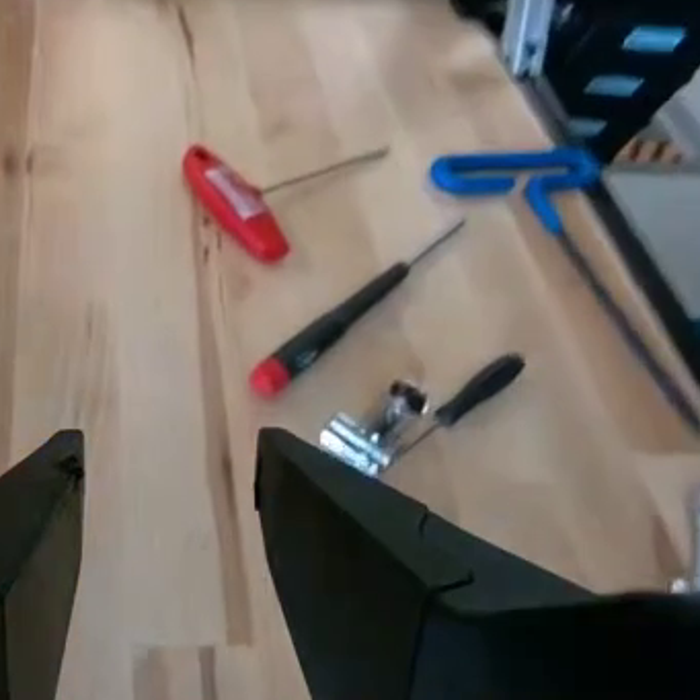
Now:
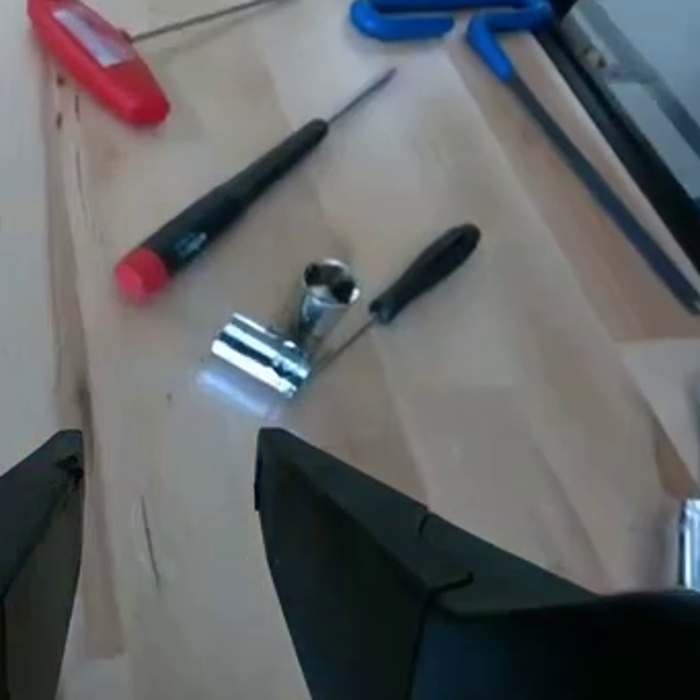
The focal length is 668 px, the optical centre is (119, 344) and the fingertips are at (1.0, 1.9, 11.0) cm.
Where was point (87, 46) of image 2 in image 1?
[231, 201]
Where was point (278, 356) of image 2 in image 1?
[367, 447]
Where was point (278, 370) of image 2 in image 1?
[367, 458]
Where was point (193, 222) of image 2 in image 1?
[308, 340]
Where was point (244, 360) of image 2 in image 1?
[343, 449]
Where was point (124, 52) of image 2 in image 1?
[257, 205]
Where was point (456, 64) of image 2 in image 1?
[515, 217]
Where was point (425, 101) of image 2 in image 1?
[488, 249]
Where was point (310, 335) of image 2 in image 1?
[391, 433]
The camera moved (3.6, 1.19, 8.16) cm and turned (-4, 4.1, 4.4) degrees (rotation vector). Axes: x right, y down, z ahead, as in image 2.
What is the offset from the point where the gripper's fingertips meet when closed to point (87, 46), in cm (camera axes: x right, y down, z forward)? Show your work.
In image 1: (231, 201)
Lens distortion: small
With the camera's turn undone = (231, 201) rotated by (4, -4.1, -4.4) degrees = (171, 146)
Disparity in y = 146 - 46 = 100 px
Pixels from centre = 146 - 344 = -198 px
Depth = (focal length * move down - pixels from centre * move ahead) / disparity = (668 * 1.19 - (-198) * 8.16) / 100 = (794.92 - (-1615.68)) / 100 = 2410.6 / 100 = 24.1 cm
Right of the camera = (x - centre x) * depth / focal length = (87 - 119) * 24.1 / 668 = -1.2 cm
Down from the camera = (y - centre y) * depth / focal length = (46 - 344) * 24.1 / 668 = -10.8 cm
Offset = (right, down, depth) - fingertips = (-1.2, -10.8, 24.1) - (1.0, 1.9, 11.0) = (-2.2, -12.7, 13.1) cm
Between the fingers? no
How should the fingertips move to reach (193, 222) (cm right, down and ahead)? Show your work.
In image 1: (308, 340)
Lens distortion: small
With the camera's turn undone = (308, 340) rotated by (4, -4.1, -4.4) degrees = (255, 281)
Disparity in x = 255 - 193 = 62 px
Pixels from centre = 255 - 119 = 136 px
Depth = (focal length * move right - pixels from centre * move ahead) / disparity = (668 * 3.6 - 136 * 8.16) / 62 = (2404.8 - 1109.76) / 62 = 1295.04 / 62 = 20.9 cm
Right of the camera = (x - centre x) * depth / focal length = (193 - 119) * 20.9 / 668 = 2.3 cm
Down from the camera = (y - centre y) * depth / focal length = (222 - 344) * 20.9 / 668 = -3.8 cm
Offset = (right, down, depth) - fingertips = (2.3, -3.8, 20.9) - (1.0, 1.9, 11.0) = (1.3, -5.7, 9.9) cm
Between the fingers? no
